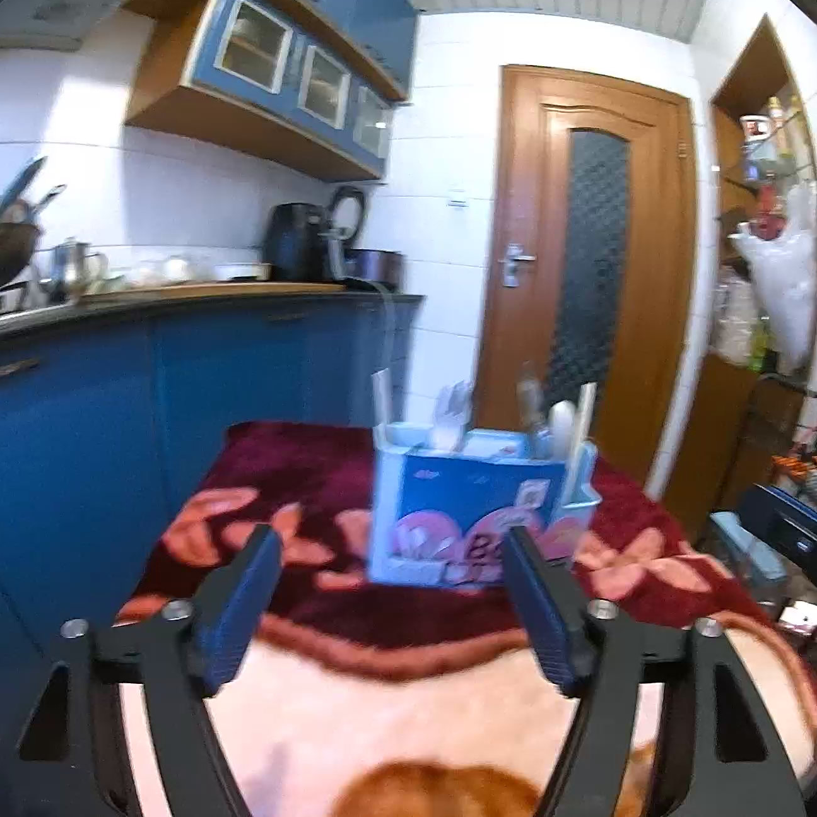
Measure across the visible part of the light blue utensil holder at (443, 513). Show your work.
Physical span ≈ 13.3 cm
Edge pixels: (480, 586), (489, 430)
Span in pixels = sqrt((489 - 480)^2 + (586 - 430)^2) = 156 px
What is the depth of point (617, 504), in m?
0.434
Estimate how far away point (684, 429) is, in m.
1.200
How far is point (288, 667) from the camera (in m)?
0.207
